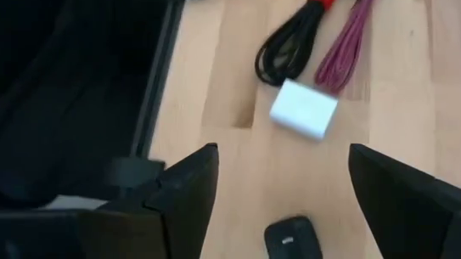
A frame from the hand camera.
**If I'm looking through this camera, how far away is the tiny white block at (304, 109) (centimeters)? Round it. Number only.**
21

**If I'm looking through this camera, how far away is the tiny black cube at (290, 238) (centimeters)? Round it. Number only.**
18

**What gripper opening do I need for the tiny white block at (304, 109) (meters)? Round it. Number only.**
0.04

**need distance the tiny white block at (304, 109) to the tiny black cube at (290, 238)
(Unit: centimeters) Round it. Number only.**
9

